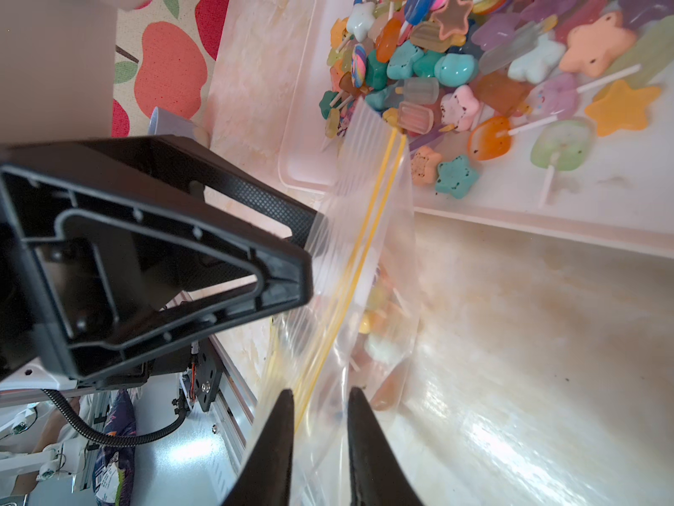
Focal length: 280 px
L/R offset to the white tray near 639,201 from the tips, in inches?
5.2 inches right
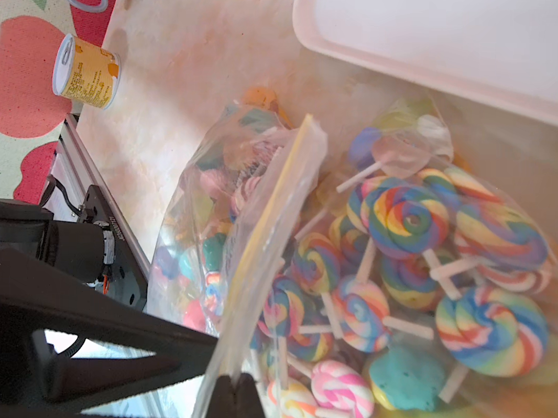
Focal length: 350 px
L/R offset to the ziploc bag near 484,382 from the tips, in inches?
3.1 inches right
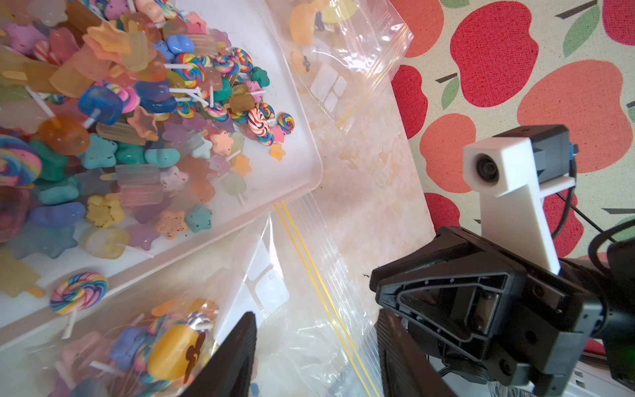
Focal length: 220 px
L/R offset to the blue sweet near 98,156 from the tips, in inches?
5.7 inches left
